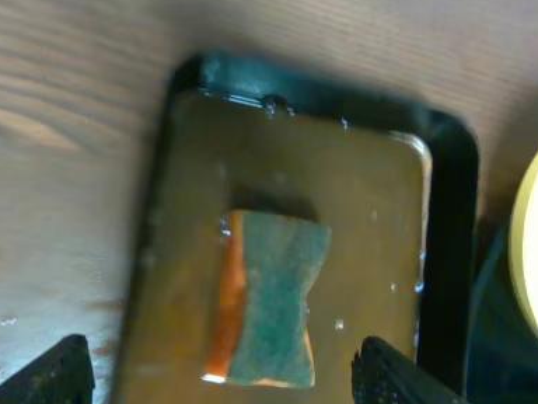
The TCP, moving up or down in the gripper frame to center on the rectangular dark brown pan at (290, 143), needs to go 22mm down.
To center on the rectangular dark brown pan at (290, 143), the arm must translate right.
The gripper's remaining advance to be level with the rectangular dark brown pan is 199mm.
